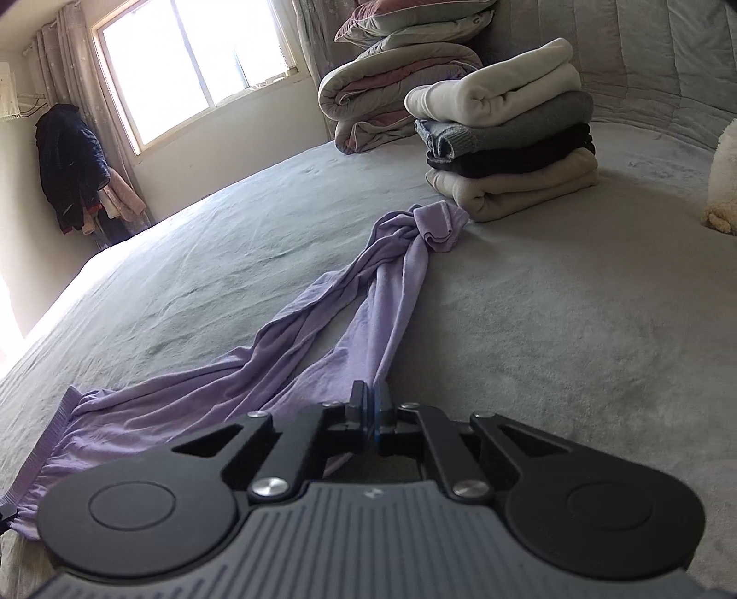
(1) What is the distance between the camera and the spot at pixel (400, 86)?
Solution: 832 mm.
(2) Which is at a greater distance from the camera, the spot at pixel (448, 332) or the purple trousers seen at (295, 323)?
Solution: The purple trousers seen at (295, 323).
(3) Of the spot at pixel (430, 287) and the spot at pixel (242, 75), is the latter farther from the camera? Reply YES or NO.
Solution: YES.
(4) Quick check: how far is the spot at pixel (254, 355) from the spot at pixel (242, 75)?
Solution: 2666 mm.
